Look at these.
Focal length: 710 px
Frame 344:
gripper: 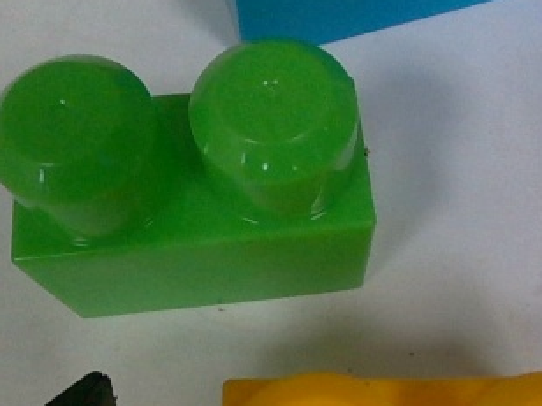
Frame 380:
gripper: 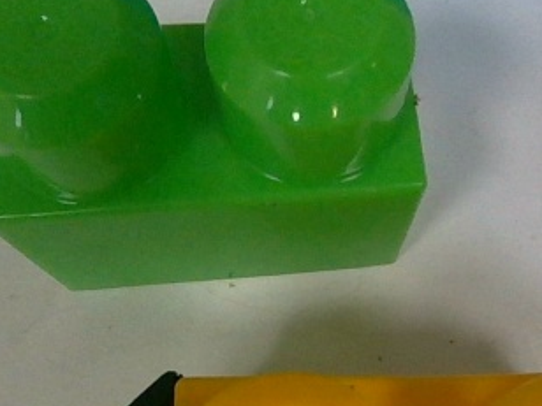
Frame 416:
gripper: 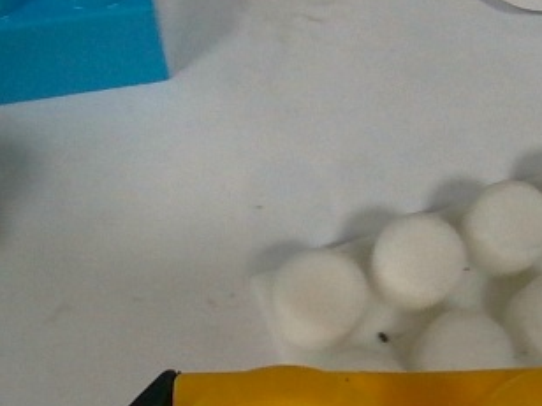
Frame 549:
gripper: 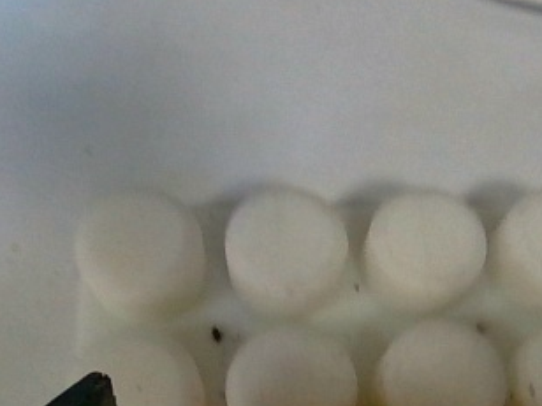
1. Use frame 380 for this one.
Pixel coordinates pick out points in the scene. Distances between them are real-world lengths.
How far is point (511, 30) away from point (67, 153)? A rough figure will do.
4 in
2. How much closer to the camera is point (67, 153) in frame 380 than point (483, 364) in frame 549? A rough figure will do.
2 in
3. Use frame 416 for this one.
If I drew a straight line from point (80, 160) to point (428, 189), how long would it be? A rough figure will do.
5 in
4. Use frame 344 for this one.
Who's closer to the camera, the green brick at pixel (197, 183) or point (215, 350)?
the green brick at pixel (197, 183)
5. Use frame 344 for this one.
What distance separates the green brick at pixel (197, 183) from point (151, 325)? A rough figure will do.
2 in
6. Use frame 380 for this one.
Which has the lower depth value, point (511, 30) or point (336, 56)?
point (336, 56)
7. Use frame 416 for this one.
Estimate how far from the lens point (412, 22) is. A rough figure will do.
10 in
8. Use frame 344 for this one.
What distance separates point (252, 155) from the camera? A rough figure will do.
4 in
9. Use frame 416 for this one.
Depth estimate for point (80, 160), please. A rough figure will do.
9 in
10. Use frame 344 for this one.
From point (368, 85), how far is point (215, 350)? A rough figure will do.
3 in
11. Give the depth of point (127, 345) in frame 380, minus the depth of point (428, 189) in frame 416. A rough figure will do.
-4 in
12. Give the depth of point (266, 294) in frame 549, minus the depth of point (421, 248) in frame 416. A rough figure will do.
-2 in
